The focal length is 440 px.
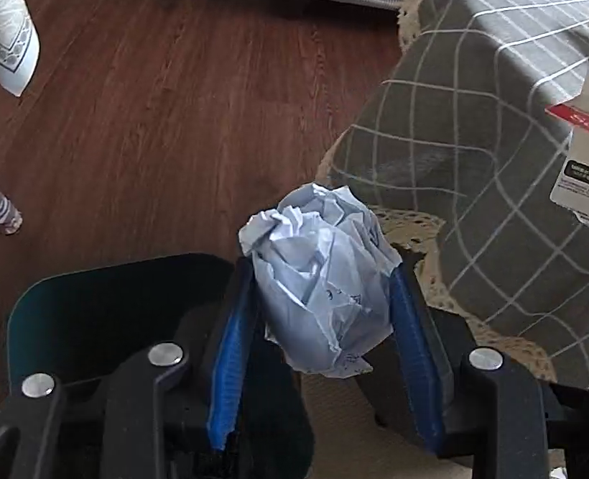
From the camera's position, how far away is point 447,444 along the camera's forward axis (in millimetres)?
70

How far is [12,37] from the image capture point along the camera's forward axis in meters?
0.372

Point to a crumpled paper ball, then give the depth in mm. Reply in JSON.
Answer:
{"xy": [320, 282], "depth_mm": 107}

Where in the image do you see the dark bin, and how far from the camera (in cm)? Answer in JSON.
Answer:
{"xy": [76, 311], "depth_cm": 38.2}

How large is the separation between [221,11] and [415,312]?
1231 millimetres

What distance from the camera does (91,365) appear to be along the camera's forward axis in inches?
18.68

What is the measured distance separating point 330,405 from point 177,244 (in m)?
0.344

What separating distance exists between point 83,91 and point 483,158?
86.5cm

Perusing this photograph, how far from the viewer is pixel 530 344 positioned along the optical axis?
0.248 meters

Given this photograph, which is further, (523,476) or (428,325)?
(428,325)

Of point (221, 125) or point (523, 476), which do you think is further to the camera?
point (221, 125)

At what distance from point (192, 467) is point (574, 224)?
520 millimetres

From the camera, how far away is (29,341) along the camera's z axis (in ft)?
1.085

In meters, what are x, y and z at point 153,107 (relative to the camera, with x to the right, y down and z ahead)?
(-0.299, -0.266, 0.861)

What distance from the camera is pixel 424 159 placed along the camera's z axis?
0.979 ft

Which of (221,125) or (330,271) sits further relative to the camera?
(221,125)

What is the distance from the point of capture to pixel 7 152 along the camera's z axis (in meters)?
0.722

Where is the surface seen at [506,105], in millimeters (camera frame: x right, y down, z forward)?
(121, -74, 224)

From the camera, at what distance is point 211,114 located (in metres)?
0.880
